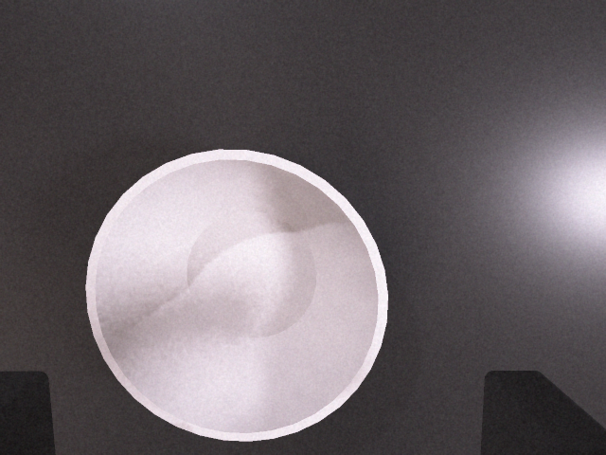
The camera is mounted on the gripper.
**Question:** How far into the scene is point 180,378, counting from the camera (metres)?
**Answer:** 0.16

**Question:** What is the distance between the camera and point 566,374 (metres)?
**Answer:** 0.17

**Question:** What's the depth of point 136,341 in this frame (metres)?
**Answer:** 0.15

